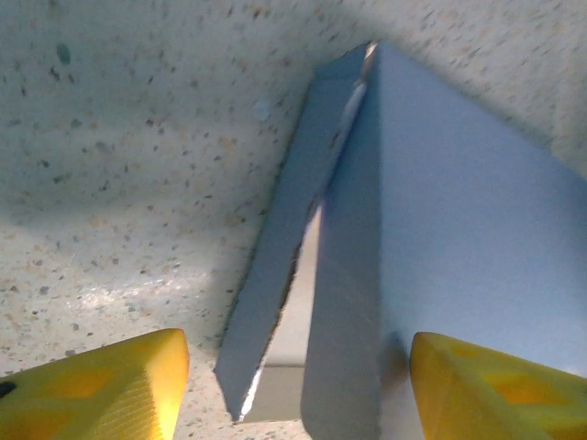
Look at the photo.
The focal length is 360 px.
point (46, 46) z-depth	0.101 m.
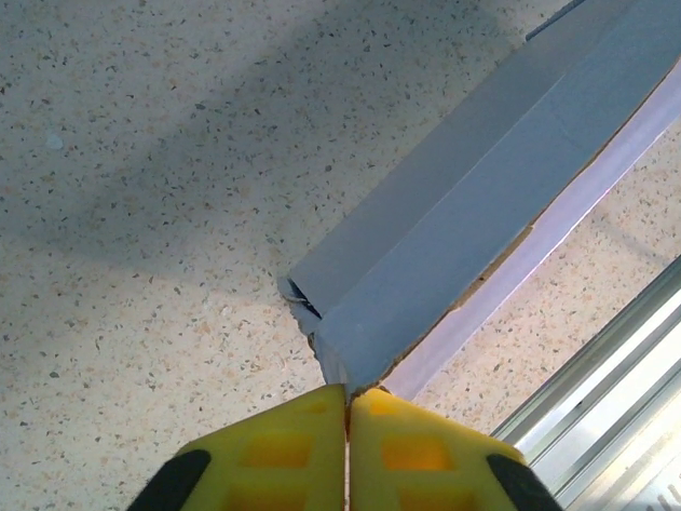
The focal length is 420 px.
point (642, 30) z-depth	0.109 m.
